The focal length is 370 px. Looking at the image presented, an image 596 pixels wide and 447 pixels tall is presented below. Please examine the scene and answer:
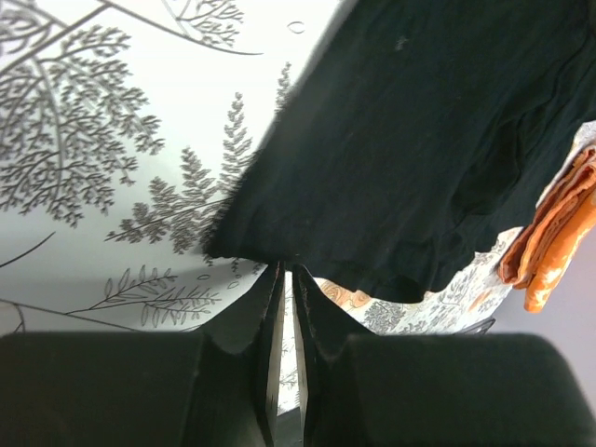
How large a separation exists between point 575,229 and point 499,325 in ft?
1.368

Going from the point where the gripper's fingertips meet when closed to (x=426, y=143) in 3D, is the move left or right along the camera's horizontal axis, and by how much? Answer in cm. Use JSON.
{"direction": "right", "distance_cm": 6.5}

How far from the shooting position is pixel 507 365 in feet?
0.105

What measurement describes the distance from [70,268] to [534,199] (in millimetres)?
401

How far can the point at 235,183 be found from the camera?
0.119m

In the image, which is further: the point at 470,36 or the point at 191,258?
the point at 470,36

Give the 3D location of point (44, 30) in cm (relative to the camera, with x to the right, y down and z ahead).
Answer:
(-4.7, -3.7, 6.8)

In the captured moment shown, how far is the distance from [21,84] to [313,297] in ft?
0.272

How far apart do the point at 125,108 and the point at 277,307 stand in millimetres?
77

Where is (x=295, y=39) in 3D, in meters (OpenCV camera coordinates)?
(0.001, -0.053, 0.103)

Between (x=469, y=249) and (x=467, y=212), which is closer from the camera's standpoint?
(x=467, y=212)

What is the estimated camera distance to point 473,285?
44.7cm

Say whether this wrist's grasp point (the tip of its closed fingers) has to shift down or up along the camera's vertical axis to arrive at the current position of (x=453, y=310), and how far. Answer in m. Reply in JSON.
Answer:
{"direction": "down", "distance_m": 0.087}

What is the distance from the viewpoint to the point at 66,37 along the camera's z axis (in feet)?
0.233

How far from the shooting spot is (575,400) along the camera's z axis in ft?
0.099

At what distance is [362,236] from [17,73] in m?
0.146

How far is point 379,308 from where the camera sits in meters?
0.276

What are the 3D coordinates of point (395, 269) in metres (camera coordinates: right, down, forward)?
(0.065, 0.026, 0.226)

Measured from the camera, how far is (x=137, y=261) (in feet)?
0.366

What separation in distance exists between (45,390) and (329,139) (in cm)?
11.8

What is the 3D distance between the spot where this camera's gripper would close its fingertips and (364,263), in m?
0.061

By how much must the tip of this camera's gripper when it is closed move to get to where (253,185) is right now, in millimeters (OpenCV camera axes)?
(-11, -32, -25)

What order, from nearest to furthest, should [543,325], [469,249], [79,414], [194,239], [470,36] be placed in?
[79,414] → [194,239] → [470,36] → [469,249] → [543,325]

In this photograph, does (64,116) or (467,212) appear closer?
(64,116)

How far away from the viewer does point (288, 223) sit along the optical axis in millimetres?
144

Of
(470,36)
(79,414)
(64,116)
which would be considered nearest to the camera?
(79,414)

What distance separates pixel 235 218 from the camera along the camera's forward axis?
0.127m
